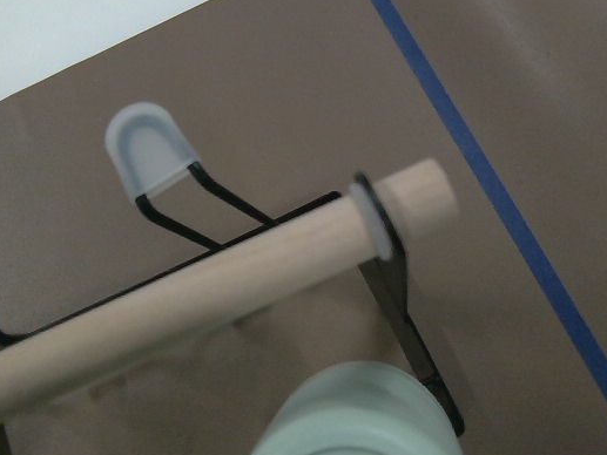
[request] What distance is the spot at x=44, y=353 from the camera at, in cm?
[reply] 11.1 centimetres.
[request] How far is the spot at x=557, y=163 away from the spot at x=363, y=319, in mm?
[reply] 131 millimetres.
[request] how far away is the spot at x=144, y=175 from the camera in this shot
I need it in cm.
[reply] 14.1 centimetres.
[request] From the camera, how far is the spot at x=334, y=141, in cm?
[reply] 30.9 centimetres.
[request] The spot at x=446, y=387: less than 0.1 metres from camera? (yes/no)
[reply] No.
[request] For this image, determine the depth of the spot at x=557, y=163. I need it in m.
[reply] 0.284 metres.
